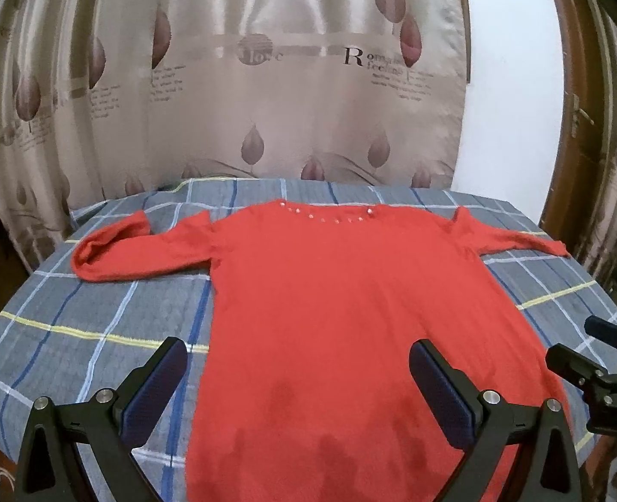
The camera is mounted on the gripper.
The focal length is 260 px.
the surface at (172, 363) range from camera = 8.7 cm.
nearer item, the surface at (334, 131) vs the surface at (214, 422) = The surface at (214, 422).
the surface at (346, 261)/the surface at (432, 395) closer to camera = The surface at (432, 395).
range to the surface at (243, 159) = 57.2 cm.
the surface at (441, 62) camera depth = 44.8 cm.
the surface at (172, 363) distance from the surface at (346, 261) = 27.8 cm.
